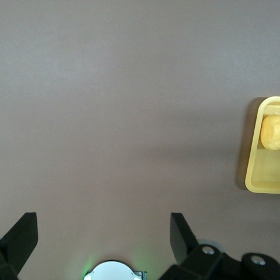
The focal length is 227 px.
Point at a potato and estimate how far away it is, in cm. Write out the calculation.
Position in the image: (275, 132)
Edges: (272, 150), (278, 115)
Apparent size = sqrt((278 - 272)^2 + (150 - 115)^2) = 36 px
Actual size: about 8.8 cm
Depth = focal length * actual size / apparent size = 227 * 8.8 / 36 = 55.5 cm
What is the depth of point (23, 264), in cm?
12.9
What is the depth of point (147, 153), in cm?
64.1
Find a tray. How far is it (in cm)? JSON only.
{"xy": [249, 175], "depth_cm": 61.3}
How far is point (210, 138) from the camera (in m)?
0.620
